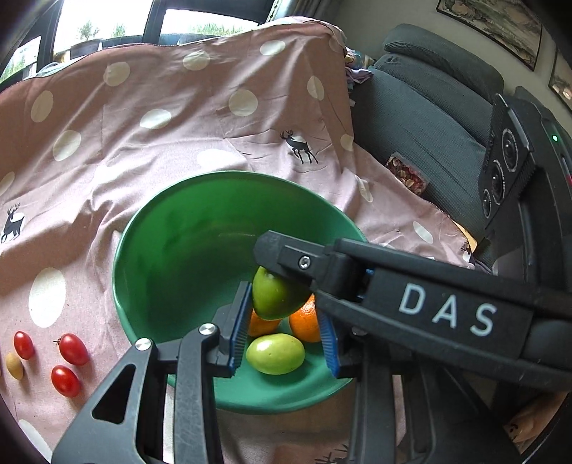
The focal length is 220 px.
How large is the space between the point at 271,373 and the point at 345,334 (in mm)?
100

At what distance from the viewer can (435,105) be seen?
534 millimetres

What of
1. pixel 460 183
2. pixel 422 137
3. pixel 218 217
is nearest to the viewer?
pixel 218 217

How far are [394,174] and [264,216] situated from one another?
16.66 inches

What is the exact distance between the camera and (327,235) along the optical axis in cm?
22.0

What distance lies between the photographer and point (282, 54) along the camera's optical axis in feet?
1.332

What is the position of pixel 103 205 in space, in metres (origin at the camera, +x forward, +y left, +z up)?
(0.175, 0.200, 0.031)

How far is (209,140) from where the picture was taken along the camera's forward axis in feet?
1.229

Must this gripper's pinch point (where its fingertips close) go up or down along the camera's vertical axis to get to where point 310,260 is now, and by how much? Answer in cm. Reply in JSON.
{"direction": "up", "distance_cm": 2.5}

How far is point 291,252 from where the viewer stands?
0.090 m

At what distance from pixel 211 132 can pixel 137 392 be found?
441 mm

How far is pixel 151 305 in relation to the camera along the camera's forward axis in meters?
0.147

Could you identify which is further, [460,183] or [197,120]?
[460,183]

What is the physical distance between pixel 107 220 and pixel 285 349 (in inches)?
8.20

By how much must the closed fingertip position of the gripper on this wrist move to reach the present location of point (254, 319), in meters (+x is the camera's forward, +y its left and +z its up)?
(0.025, 0.024, -0.031)

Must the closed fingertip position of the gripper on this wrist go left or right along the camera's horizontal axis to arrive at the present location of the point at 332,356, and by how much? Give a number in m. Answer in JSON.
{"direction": "right", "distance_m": 0.017}

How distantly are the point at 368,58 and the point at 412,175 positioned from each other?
0.694 metres

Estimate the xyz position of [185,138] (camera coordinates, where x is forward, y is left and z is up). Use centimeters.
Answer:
(35.3, 19.1, 18.0)

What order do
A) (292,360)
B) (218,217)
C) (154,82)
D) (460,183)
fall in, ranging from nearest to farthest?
(292,360), (218,217), (154,82), (460,183)

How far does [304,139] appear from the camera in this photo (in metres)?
0.464

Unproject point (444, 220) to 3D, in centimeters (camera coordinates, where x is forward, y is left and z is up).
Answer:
(45.3, -40.3, 3.5)

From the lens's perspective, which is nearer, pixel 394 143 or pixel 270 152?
pixel 270 152

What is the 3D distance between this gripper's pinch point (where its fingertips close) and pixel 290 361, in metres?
0.060

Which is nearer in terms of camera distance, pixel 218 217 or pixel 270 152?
pixel 218 217

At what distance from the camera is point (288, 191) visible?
0.219m

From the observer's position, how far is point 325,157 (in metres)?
0.472

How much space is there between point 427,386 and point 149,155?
0.409 m
